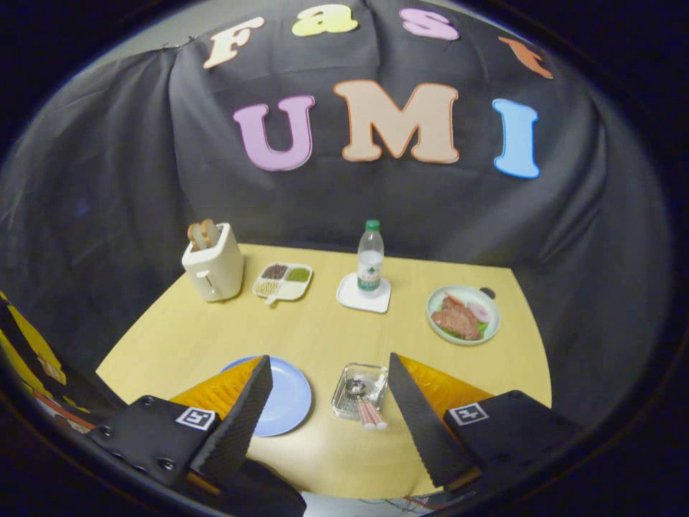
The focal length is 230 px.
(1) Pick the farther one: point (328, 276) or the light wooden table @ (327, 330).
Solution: point (328, 276)
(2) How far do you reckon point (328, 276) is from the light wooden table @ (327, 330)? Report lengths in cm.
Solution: approx. 21.7 centimetres
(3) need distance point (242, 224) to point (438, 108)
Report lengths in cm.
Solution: approx. 82.5 centimetres
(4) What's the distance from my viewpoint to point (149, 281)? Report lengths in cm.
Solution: approx. 84.3 centimetres
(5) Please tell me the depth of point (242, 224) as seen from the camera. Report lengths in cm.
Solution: approx. 86.0 centimetres
